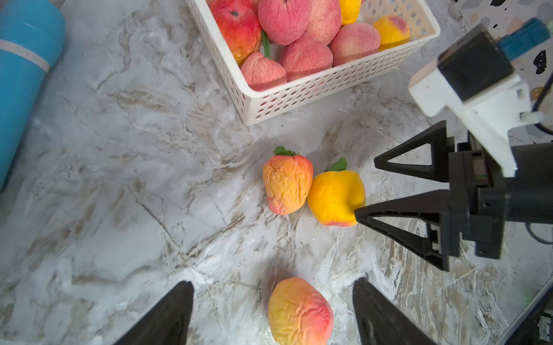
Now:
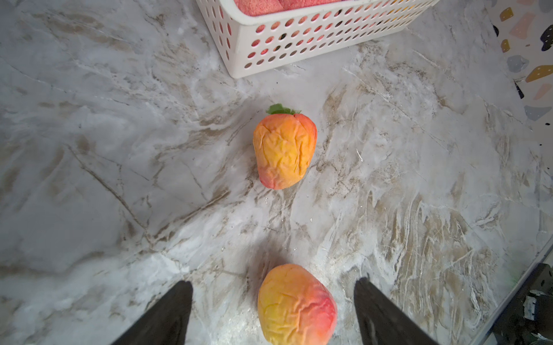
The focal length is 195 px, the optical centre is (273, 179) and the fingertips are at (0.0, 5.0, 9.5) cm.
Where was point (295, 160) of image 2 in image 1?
[295, 192]
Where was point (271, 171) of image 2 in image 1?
[277, 201]
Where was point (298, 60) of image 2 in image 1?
[299, 106]
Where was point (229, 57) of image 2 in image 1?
[243, 112]
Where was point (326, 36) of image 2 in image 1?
[320, 88]
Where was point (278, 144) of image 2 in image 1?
[282, 180]
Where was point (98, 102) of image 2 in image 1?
[148, 152]
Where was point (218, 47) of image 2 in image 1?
[235, 103]
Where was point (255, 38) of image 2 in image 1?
[262, 101]
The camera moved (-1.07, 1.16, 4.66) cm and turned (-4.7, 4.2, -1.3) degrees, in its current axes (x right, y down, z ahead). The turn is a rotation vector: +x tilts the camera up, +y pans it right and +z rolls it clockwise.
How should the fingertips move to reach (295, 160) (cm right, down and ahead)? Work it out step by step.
In image 1: (295, 192)
Lens distortion: small, but non-square pixels can throw off triangulation
Depth ≈ 16.7 cm
Right of the camera = (x - centre x) * depth / focal length = (295 - 273) * 16.7 / 195 = 1.9 cm
Down from the camera = (y - centre y) * depth / focal length = (160 - 179) * 16.7 / 195 = -1.6 cm
From the fingertips = (right, down, depth) - fingertips = (1.9, -1.6, 16.7) - (0.0, 5.0, 9.5) = (1.9, -6.6, 7.2) cm
If I closed now, would that point be between the fingertips? no
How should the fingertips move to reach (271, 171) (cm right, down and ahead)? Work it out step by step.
In image 1: (277, 201)
Lens distortion: small, but non-square pixels can throw off triangulation
Depth ≈ 17.3 cm
Right of the camera = (x - centre x) * depth / focal length = (271 - 273) * 17.3 / 195 = -0.2 cm
Down from the camera = (y - centre y) * depth / focal length = (171 - 179) * 17.3 / 195 = -0.7 cm
From the fingertips = (right, down, depth) - fingertips = (-0.2, -0.7, 17.3) - (0.0, 5.0, 9.5) = (-0.2, -5.7, 7.8) cm
If I closed now, would that point be between the fingertips? no
